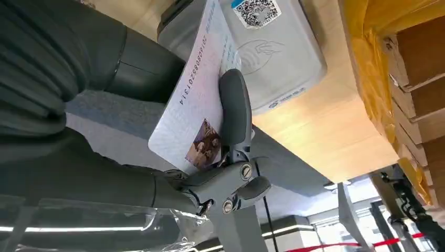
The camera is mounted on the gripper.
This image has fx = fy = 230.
**Is it the sensor at (278, 57) or the spot at (339, 79) that's farther from the camera? Tell me briefly.**
Farther: the spot at (339, 79)

**Pick the nearer of the spot at (276, 73) and the spot at (165, 34). Tell me briefly.**
The spot at (165, 34).

**Is the spot at (278, 173) less than 300 cm from the camera?**
Yes

**The spot at (419, 223) or the spot at (391, 73), farther from camera? Tell me briefly.**
Farther: the spot at (419, 223)

